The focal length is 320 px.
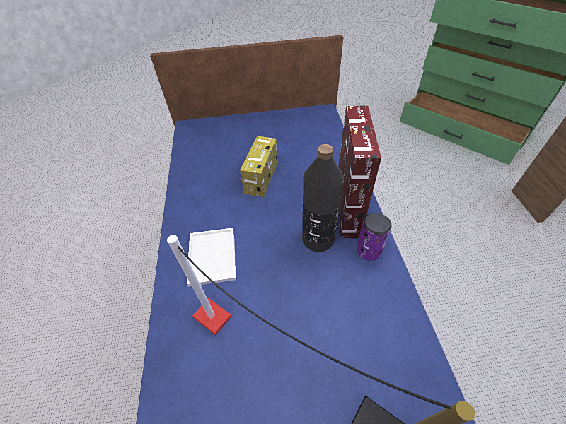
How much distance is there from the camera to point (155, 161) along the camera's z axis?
209.4 cm

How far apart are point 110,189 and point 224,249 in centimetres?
141.0

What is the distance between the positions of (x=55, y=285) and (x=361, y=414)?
1.544 m

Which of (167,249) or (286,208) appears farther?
(286,208)

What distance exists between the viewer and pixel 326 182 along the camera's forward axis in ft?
2.211

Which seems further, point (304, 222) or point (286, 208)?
point (286, 208)

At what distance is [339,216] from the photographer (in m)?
0.904

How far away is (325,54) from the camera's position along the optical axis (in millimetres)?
1156

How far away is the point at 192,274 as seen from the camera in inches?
23.17

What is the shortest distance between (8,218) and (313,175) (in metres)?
1.982

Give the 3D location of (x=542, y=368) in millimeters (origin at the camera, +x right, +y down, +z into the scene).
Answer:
(990, 598, 1233)

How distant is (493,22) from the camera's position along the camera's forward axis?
1.577 meters

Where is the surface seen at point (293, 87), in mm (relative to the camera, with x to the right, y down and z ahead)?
(42, -475, 1236)

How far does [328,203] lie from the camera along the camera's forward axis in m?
0.711

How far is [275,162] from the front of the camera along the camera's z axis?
1.062 meters

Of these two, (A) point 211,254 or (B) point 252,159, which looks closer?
(A) point 211,254

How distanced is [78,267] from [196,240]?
106.3cm
